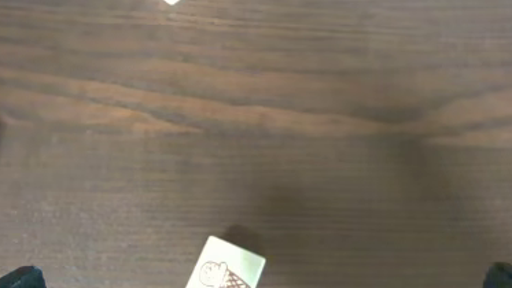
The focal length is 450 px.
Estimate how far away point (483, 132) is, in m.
0.291
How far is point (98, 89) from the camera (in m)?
0.277
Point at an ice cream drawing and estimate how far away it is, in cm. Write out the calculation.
Position in the image: (217, 277)
Opposite edges: (199, 277), (239, 277)
Size in pixels = 239 − 199 = 40 px
Physical size ≈ 1.8 cm
Distance = focal length × physical size / size in pixels = 450 × 1.8 / 40 = 20.2 cm
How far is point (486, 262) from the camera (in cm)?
25.4
